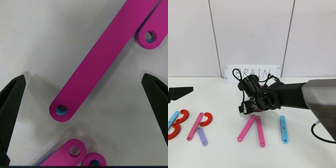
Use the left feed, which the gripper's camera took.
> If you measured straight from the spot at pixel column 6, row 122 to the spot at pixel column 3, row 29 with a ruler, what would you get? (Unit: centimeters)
8.5 centimeters.
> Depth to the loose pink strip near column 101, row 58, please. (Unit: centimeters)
12.2 centimeters.
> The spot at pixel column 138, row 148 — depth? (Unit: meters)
0.141 meters.
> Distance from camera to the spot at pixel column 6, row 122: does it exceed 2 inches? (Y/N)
Y.
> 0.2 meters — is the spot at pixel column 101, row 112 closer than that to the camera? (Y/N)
Y.
